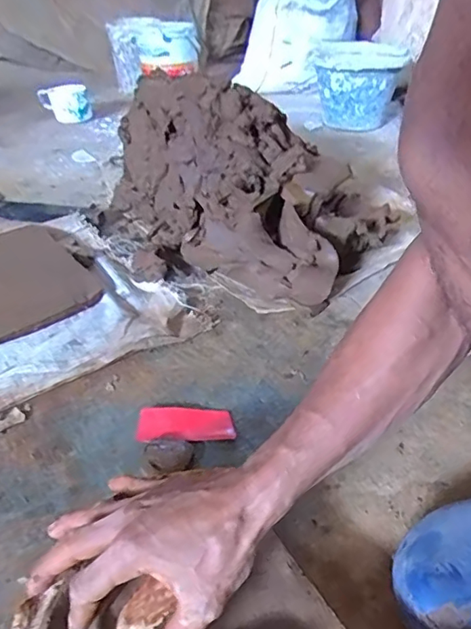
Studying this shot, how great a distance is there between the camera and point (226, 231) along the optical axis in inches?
30.82

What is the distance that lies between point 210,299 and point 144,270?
4.62 inches

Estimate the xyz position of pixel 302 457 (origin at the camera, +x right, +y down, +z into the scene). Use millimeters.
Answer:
(45, 96, 335)

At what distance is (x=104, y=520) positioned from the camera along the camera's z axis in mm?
356

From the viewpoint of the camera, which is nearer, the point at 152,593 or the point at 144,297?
the point at 152,593

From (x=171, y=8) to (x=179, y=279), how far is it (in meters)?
1.50

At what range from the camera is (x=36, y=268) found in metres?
0.86

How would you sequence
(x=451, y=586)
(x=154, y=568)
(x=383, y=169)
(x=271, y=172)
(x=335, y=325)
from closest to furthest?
1. (x=154, y=568)
2. (x=451, y=586)
3. (x=335, y=325)
4. (x=271, y=172)
5. (x=383, y=169)

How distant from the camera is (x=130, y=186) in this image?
3.258ft

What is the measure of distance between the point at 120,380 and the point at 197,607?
0.38m

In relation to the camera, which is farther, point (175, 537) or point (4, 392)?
point (4, 392)

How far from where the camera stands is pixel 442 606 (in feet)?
1.13

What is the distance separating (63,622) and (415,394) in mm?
299

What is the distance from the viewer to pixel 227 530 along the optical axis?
0.32m

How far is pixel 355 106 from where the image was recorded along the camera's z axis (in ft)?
4.37

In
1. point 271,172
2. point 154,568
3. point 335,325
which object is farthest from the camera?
point 271,172

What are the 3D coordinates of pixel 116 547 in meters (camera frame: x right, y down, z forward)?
(-0.077, 0.150, 0.325)

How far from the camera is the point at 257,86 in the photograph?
1.66 metres

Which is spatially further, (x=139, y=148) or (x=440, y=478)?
(x=139, y=148)

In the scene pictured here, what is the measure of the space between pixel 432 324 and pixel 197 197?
1.882 feet

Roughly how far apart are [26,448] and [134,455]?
118 mm

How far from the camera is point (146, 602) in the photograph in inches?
14.02

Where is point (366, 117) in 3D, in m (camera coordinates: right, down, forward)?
(0.326, -0.477, 1.353)
